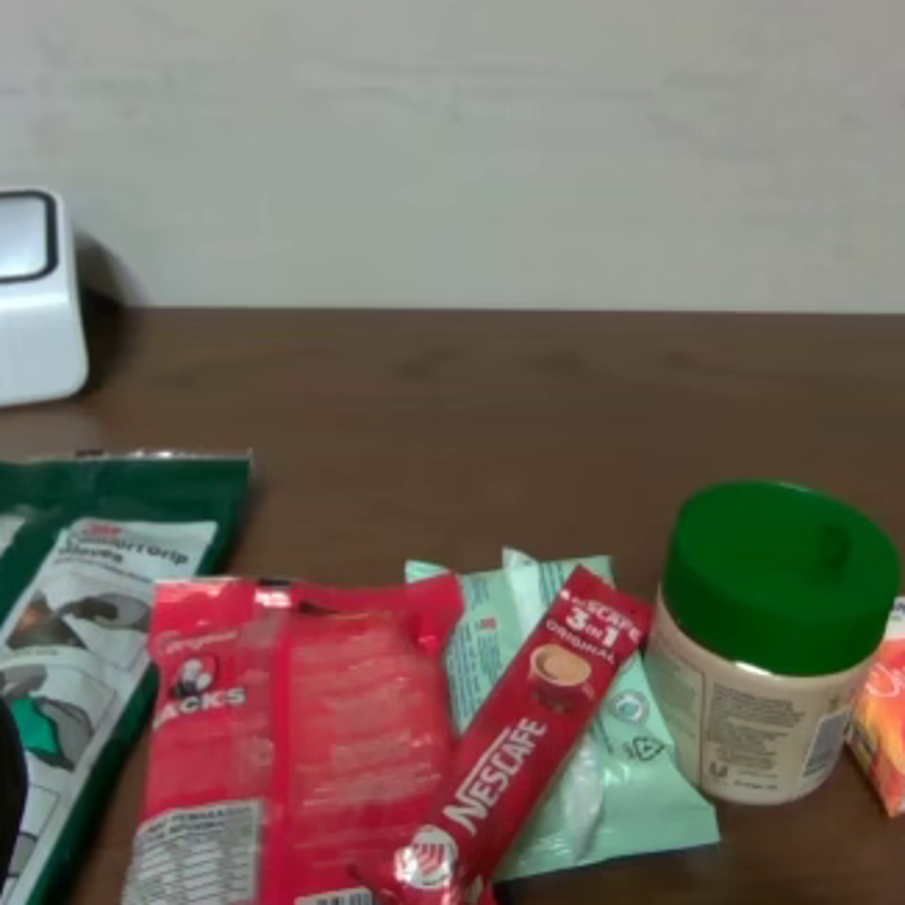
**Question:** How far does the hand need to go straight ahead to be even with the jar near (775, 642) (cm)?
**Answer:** 13.0

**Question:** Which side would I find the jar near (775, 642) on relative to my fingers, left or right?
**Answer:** right

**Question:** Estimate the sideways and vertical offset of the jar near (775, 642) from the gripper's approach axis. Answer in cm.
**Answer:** 8.5 to the right, 8.2 down

